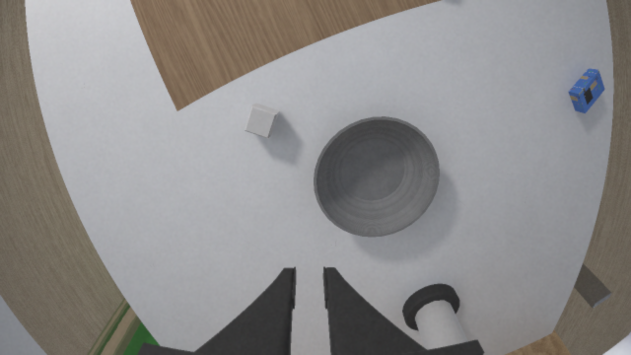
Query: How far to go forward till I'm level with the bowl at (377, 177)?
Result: 7.9 in
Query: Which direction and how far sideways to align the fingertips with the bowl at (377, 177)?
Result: 2.9 in right
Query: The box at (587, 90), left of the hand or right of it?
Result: Right
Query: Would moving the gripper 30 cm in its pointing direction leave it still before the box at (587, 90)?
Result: Nope
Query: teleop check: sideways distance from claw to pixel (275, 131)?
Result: 1.4 in left
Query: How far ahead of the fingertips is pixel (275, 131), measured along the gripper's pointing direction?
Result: 8.2 in
